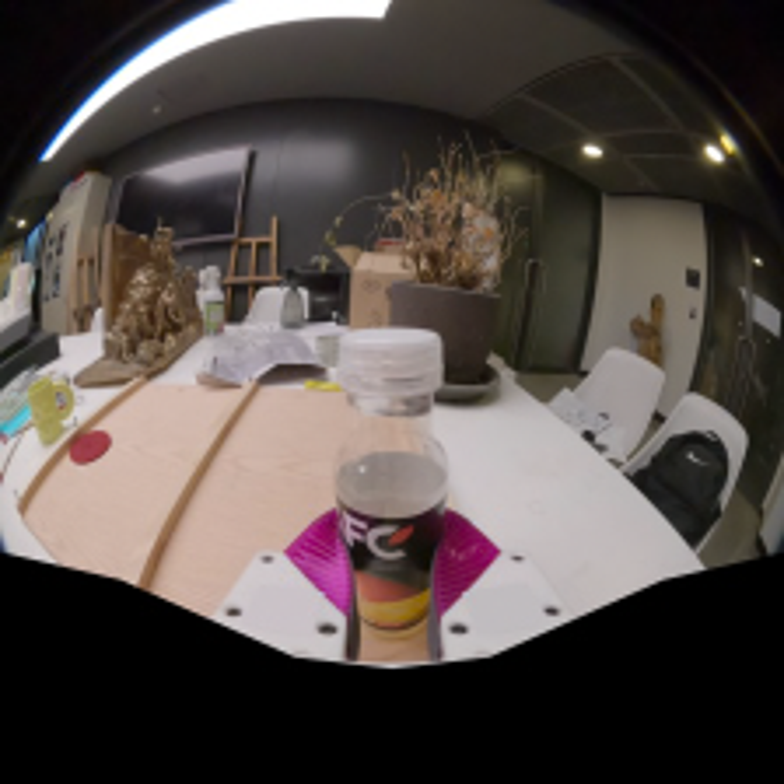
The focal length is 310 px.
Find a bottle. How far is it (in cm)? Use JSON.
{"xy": [390, 470], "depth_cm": 9.9}
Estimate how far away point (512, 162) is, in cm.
238.2
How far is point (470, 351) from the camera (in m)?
0.543
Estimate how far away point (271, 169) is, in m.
1.908
